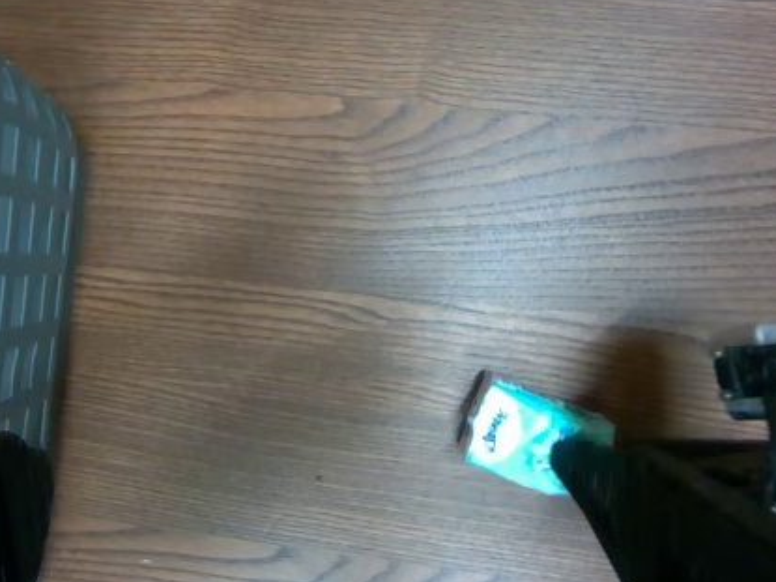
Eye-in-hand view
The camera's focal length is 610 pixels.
The teal packet sits on which side of the fingers, left or right?

Right

Would moving the gripper 30 cm in its pointing direction leave it still before the teal packet? (yes/no)

No

